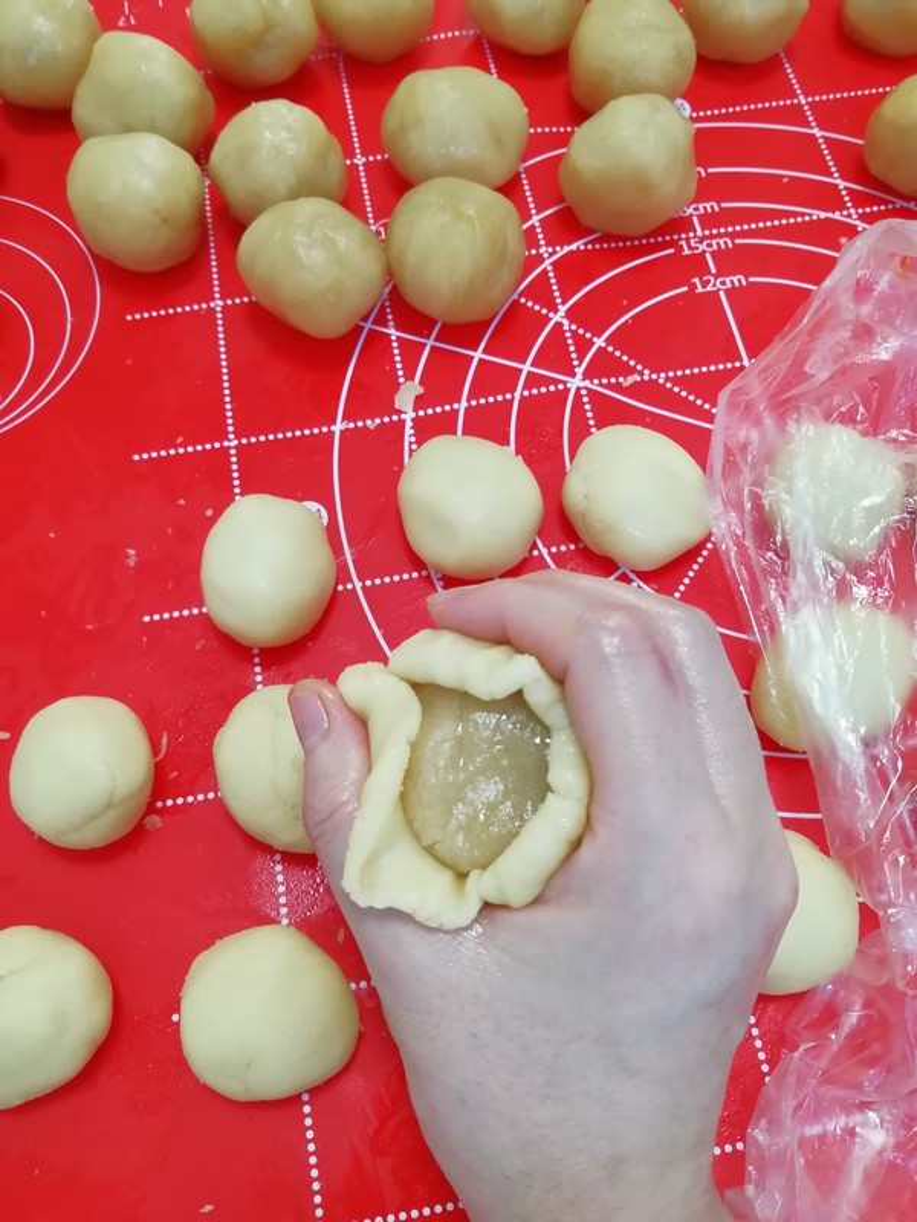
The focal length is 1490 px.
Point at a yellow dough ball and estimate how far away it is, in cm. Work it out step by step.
Position in the image: (312, 266)
Edges: (246, 229), (376, 300)
Size in the image = √((376 - 246)² + (300 - 229)²) = 148 px
True size ≈ 3.8 cm
Distance from the camera = focal length × true size / size in the image = 1490 × 3.8 / 148 = 38.3 cm
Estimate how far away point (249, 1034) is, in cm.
31.0
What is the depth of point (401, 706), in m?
0.277
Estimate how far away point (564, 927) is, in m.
0.257
